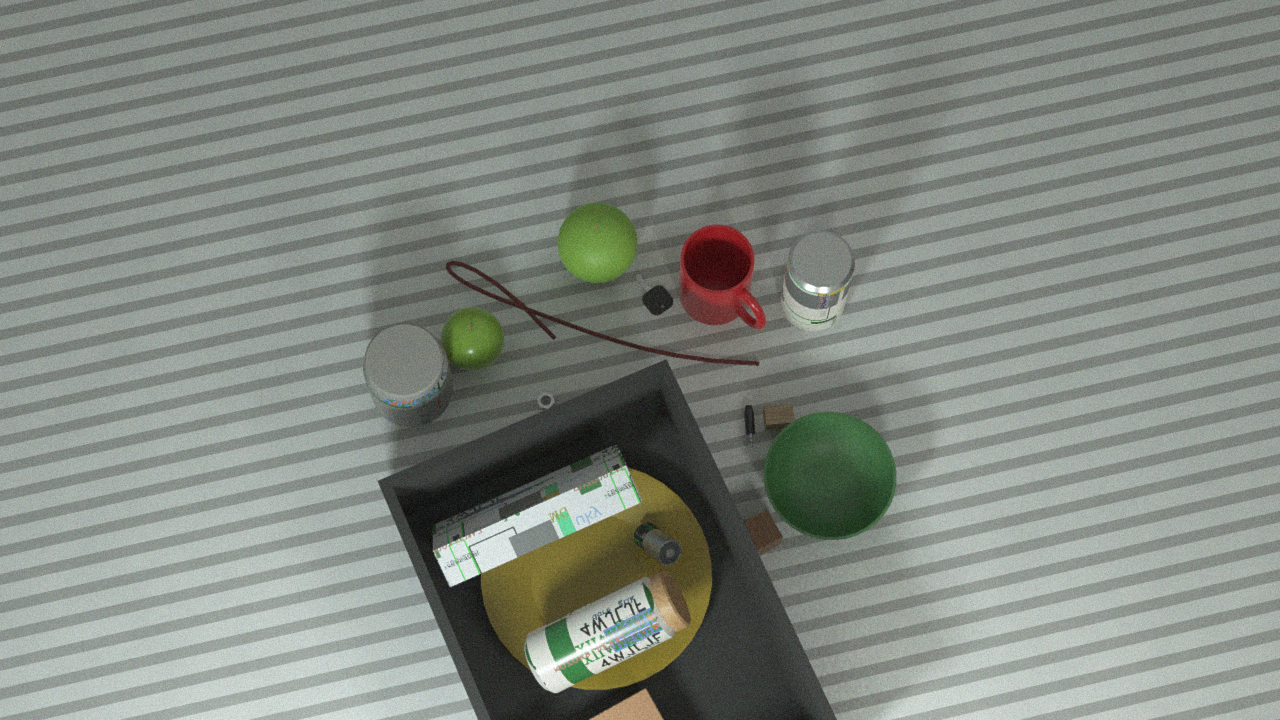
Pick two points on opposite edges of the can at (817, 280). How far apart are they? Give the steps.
Real size: about 6.3 cm
Endpoints: (785, 273), (848, 288)
Size in pixels = sqrt((848 - 785)^2 + (288 - 273)^2) = 65 px
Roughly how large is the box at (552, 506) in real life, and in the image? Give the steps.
Real size: about 19.7 cm
Endpoints: (437, 558), (629, 473)
Size in pixels = sqrt((629 - 437)^2 + (558 - 473)^2) = 210 px
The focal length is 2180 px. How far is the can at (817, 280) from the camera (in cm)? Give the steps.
Depth = focal length * real size / size in pixels = 2180 * 6.3 / 65 = 211.3 cm
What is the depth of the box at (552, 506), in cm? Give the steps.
Depth = focal length * real size / size in pixels = 2180 * 19.7 / 210 = 204.5 cm
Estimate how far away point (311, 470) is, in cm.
219.5
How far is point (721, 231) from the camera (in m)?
2.188
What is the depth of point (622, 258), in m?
2.207
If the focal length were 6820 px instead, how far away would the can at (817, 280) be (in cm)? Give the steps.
Depth = focal length * real size / size in pixels = 6820 * 6.3 / 65 = 661.0 cm
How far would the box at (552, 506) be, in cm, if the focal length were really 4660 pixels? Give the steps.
Depth = focal length * real size / size in pixels = 4660 * 19.7 / 210 = 437.2 cm
